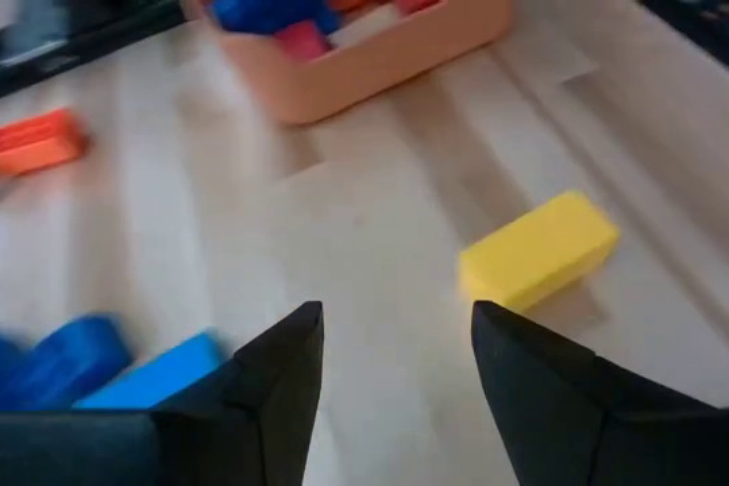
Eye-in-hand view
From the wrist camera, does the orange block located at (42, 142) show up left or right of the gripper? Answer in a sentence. The orange block located at (42, 142) lies to the gripper's left.
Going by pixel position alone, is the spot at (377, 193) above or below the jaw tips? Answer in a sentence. In the picture, the spot at (377, 193) is above the jaw tips.
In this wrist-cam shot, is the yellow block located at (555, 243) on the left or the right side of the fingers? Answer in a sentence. From the hand's current position, the yellow block located at (555, 243) is to the right.
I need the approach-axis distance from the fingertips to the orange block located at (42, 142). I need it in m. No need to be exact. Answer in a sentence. The gripper's remaining advance to be level with the orange block located at (42, 142) is 0.21 metres.
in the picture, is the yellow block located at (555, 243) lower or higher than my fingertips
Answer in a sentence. The yellow block located at (555, 243) is higher in the picture.
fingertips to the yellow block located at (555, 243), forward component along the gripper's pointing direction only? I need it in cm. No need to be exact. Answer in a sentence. In the gripper's forward direction, the gap from the tips to the yellow block located at (555, 243) measures 8 centimetres.
